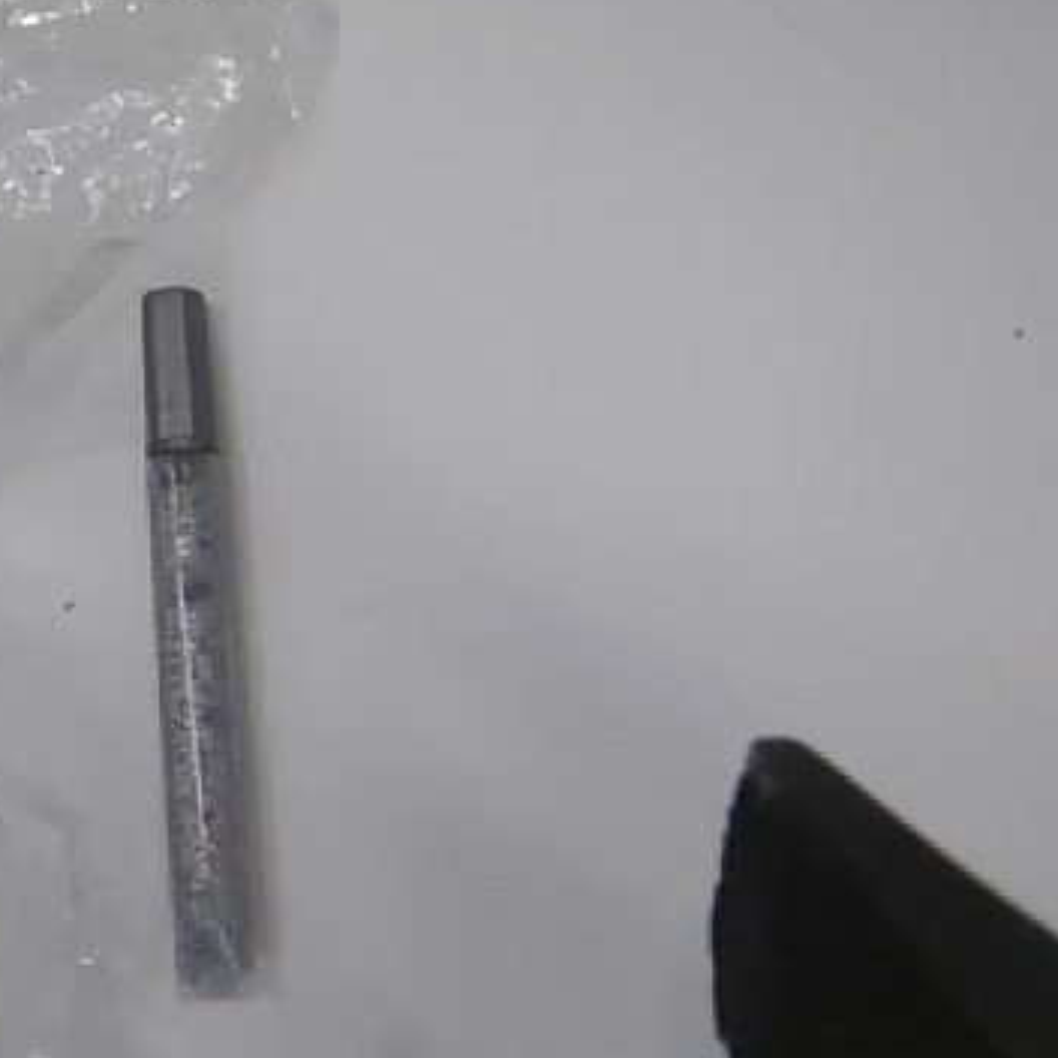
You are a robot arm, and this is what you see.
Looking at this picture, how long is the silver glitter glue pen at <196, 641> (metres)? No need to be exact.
0.13 metres
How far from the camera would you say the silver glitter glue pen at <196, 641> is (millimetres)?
267 millimetres
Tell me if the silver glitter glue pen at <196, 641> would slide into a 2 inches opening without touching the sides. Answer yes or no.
Yes
